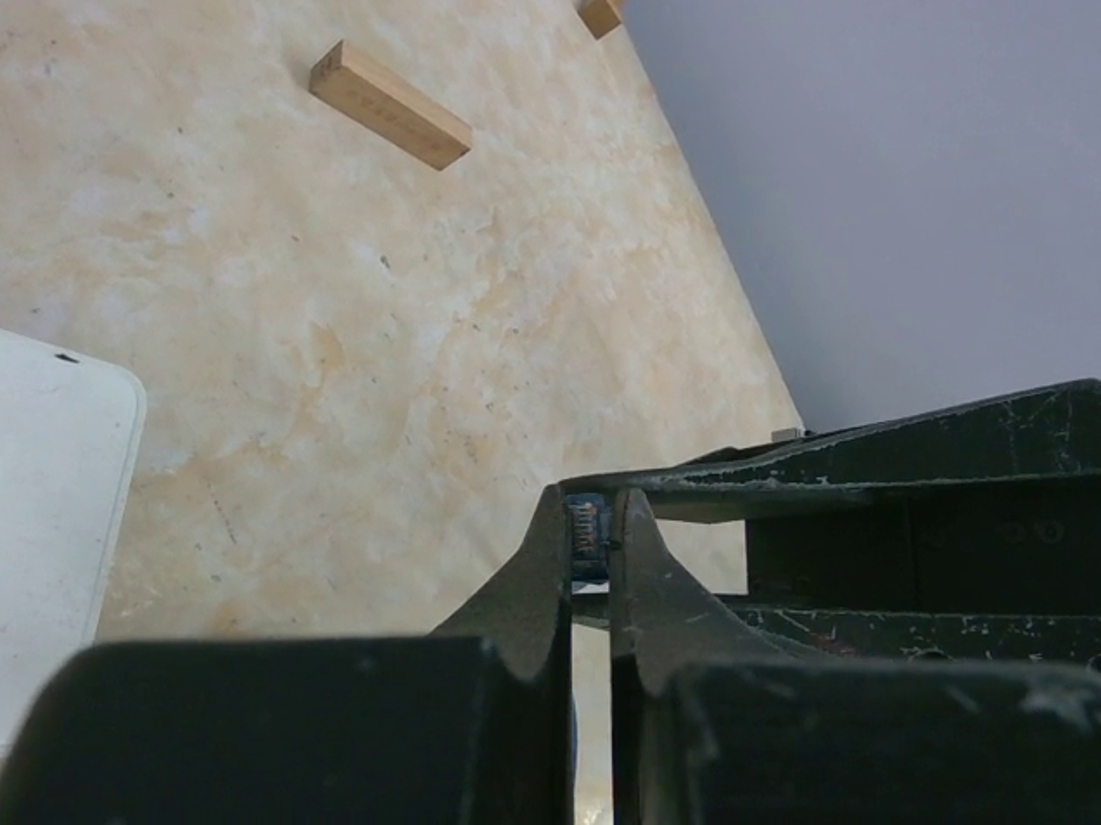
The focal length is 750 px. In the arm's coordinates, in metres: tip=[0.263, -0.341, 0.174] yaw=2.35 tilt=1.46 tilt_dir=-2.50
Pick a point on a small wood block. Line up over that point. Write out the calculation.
Small wood block: pixel (355, 82)
Spot straight below the gripper: (220, 628)
Error right in the picture ≈ -0.015 m (as if seen from straight overhead; perspective puts the point's pixel right of the landing spot)
Error up in the picture ≈ 0.230 m
Picture right, in the arm's axes = (cos(yaw), sin(yaw)) = (cos(2.35), sin(2.35)) = (-0.703, 0.711)
Picture up, in the arm's axes = (-sin(yaw), cos(yaw)) = (-0.711, -0.703)
Move = error right × picture right + error up × picture up = -0.015 × (-0.703, 0.711) + 0.230 × (-0.711, -0.703) = (-0.153, -0.172) m
Target = tip + move = (0.263, -0.341) + (-0.153, -0.172) = (0.110, -0.513) m
Length of the move = √((-0.153)² + (-0.172)²) = 0.230 m
Lined up before the move (within 0.02 m)? 0.230 ≥ 0.02, so no
